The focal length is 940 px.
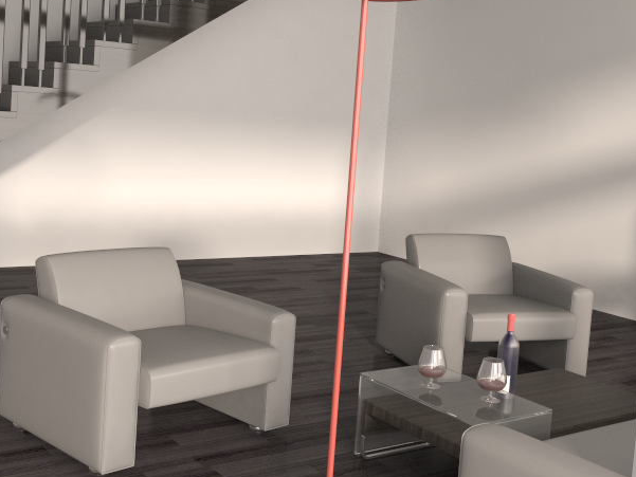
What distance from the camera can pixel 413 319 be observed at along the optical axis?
5.15 m

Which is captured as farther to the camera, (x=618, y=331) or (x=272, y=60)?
(x=272, y=60)

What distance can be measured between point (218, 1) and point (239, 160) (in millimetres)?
1816

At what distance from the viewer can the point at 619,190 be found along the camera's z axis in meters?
7.07

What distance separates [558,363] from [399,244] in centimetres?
408

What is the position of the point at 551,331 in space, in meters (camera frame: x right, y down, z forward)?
(1.25, 0.50, 5.02)

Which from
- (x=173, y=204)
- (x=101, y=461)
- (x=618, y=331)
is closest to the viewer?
(x=101, y=461)

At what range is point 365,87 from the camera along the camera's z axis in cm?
911

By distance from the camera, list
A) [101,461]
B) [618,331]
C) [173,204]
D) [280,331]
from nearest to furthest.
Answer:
[101,461] < [280,331] < [618,331] < [173,204]

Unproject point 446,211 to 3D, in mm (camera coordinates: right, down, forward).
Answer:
(1190, -256, 8673)

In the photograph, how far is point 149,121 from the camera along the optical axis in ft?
25.9

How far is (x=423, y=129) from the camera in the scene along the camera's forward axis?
8.89 meters

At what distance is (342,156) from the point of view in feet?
29.8

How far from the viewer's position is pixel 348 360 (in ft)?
17.6

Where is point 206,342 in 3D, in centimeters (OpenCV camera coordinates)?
(-46, 43, 393)

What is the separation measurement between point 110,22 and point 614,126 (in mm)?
3891

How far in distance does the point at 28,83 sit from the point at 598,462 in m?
5.24

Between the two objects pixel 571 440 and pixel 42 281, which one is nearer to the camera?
pixel 571 440

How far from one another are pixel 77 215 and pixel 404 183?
10.4 feet

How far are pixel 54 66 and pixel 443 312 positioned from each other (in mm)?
3246

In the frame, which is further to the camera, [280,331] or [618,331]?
[618,331]

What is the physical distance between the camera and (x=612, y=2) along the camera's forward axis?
7.06m

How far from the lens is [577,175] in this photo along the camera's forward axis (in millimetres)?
7399
